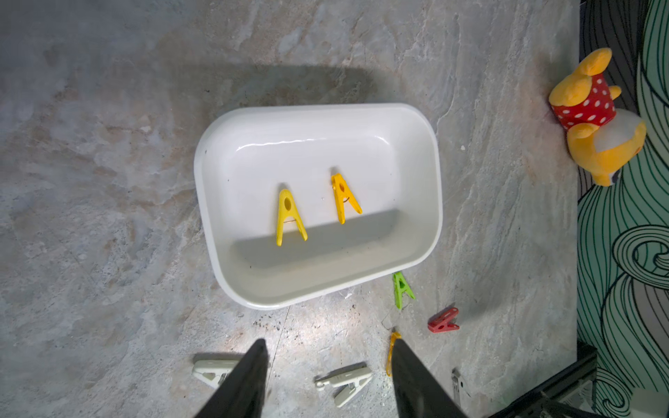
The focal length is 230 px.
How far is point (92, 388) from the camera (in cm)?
22.1
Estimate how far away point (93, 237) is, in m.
0.215
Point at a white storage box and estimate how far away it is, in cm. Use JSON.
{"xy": [322, 118], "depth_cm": 23.2}
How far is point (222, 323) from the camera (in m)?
0.258
